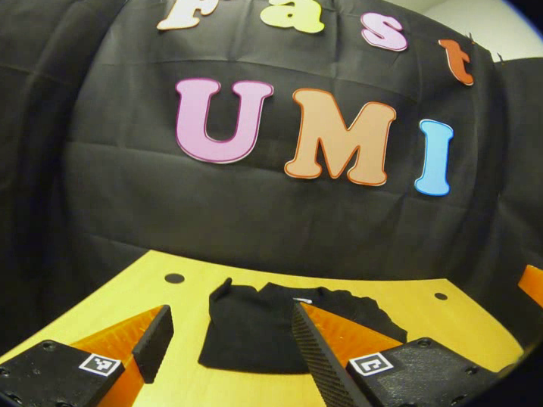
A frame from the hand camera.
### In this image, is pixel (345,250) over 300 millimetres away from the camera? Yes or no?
yes

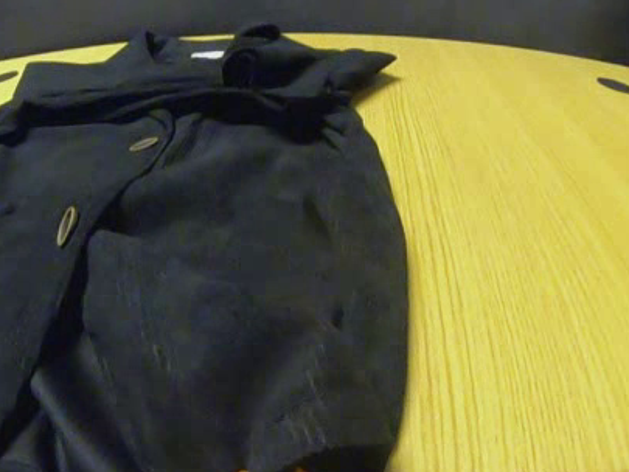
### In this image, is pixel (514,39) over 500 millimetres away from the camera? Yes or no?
yes

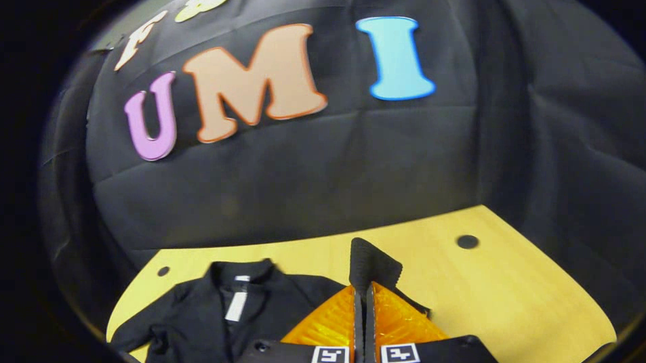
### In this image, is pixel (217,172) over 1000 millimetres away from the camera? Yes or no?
no

